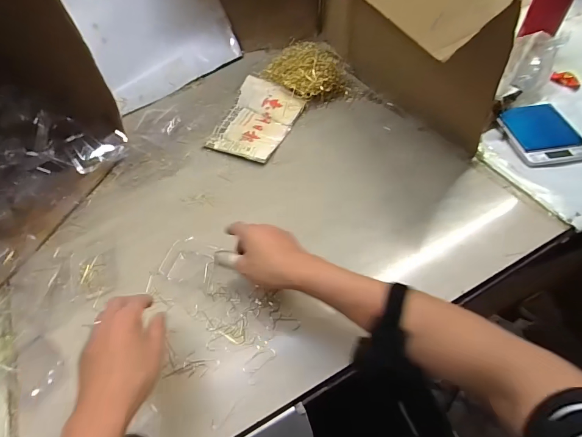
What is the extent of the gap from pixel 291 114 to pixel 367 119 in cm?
15.0

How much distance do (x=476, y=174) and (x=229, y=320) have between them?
1.504ft

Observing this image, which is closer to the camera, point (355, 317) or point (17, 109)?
point (355, 317)

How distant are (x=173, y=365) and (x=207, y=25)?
744mm

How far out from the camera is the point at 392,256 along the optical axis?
0.52 metres

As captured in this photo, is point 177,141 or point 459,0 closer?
point 459,0

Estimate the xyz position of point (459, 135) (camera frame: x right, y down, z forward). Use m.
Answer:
(0.276, -0.135, 0.580)

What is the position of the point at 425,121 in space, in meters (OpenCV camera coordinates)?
(0.239, -0.174, 0.632)

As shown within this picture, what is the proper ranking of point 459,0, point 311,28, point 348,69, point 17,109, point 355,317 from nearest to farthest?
1. point 355,317
2. point 459,0
3. point 17,109
4. point 348,69
5. point 311,28

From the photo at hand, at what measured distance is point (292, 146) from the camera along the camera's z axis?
0.64 meters

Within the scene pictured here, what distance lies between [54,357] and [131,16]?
2.353ft

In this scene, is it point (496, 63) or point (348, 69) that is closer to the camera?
point (496, 63)

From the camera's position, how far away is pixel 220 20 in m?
0.82

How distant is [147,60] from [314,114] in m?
0.42

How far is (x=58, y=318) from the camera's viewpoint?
1.528ft

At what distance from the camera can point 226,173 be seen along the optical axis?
0.62 metres

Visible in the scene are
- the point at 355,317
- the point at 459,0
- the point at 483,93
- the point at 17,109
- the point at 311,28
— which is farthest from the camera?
the point at 311,28

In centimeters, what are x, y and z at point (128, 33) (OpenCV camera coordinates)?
(-37.1, -42.2, 78.3)

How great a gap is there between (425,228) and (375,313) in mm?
239

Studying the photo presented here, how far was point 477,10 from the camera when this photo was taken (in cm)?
39.9

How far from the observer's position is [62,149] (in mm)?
632

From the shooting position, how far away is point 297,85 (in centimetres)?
69.6

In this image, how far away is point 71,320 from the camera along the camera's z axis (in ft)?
1.53
